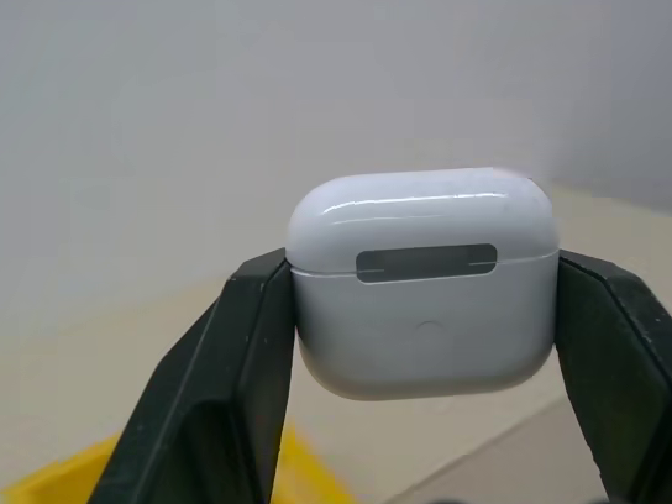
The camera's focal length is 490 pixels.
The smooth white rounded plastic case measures 4.7 cm across.
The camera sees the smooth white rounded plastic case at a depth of 8.6 cm.
